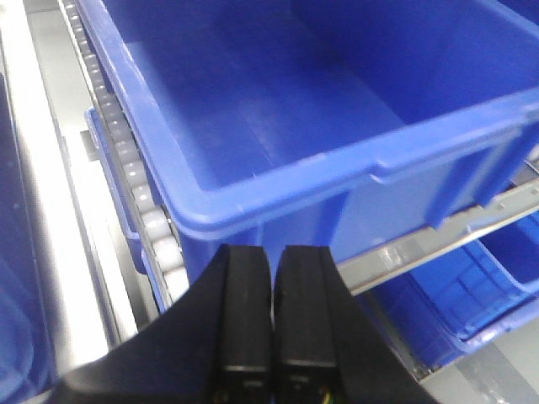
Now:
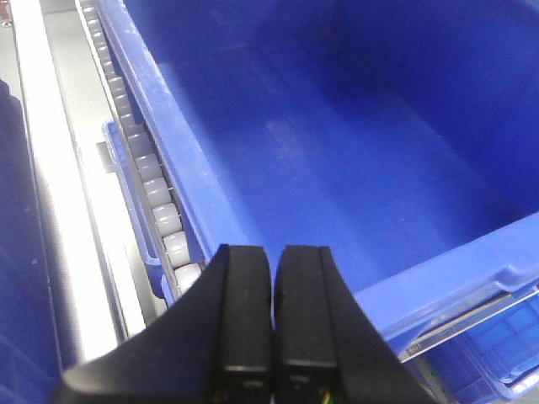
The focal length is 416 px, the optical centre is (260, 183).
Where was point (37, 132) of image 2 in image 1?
[24, 120]
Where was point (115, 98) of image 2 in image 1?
[93, 91]
